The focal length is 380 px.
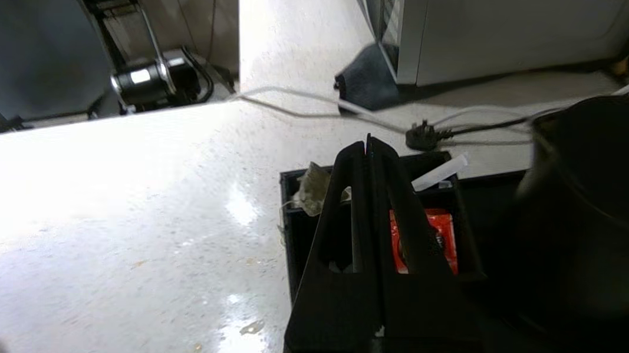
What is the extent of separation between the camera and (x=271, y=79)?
1.966 ft

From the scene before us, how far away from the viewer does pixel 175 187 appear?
47.6cm

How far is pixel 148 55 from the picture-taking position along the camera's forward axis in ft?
5.011

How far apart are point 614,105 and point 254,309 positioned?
34.0 centimetres

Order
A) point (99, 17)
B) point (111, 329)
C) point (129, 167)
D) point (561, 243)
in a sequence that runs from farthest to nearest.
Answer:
point (99, 17)
point (129, 167)
point (111, 329)
point (561, 243)

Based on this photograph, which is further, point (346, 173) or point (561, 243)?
point (561, 243)

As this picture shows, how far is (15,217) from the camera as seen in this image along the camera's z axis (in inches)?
18.66

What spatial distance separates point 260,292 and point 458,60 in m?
0.358

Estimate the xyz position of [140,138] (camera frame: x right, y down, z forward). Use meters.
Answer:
(-0.243, -0.053, 0.540)

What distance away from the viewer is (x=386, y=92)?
530 millimetres

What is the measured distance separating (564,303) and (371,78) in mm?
364

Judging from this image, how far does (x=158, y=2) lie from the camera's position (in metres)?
1.505

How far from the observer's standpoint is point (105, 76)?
1.680m

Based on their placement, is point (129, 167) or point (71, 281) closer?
point (71, 281)

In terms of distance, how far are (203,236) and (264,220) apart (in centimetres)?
6.9

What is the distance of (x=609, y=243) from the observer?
21.1 cm

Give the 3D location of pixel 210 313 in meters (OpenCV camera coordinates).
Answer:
(-0.101, 0.133, 0.372)

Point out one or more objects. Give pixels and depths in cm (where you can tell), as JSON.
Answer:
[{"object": "red packet", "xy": [436, 236]}, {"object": "pale tea bag", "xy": [311, 189], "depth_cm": 33.4}, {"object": "loose plug", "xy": [422, 135], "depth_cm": 47.0}, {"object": "kettle", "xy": [616, 206], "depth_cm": 20.1}]
